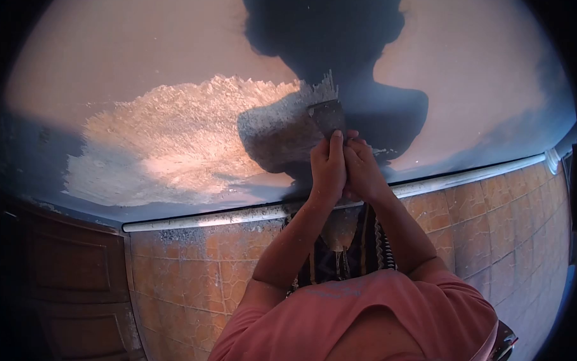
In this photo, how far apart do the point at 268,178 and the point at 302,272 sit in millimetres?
314

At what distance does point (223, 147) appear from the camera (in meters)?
0.411

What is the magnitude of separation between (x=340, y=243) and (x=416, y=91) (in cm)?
69.1

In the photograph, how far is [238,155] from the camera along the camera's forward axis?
0.456m

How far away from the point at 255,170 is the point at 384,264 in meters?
0.459

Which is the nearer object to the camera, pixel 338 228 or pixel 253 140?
pixel 253 140

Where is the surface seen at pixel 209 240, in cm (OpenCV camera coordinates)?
(-42.0, 31.5, 94.1)

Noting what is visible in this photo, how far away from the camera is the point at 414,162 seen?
59.3cm

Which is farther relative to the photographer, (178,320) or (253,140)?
(178,320)

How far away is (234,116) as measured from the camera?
323 millimetres

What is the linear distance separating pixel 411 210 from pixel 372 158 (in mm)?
661

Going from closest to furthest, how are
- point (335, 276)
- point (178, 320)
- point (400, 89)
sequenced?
point (400, 89), point (335, 276), point (178, 320)

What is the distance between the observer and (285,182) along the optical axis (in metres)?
0.658

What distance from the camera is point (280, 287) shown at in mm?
336

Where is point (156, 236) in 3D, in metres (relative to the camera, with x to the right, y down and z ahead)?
(-0.858, 0.357, 1.016)

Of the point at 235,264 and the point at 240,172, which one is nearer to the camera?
the point at 240,172

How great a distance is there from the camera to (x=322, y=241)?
0.640 meters

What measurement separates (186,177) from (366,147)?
0.492 m

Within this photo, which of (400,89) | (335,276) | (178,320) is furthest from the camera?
(178,320)

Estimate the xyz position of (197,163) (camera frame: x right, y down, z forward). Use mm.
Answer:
(-231, -44, 459)

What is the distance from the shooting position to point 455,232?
0.654 metres

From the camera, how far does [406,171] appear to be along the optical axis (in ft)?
2.098

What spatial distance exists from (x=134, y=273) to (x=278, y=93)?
4.838ft
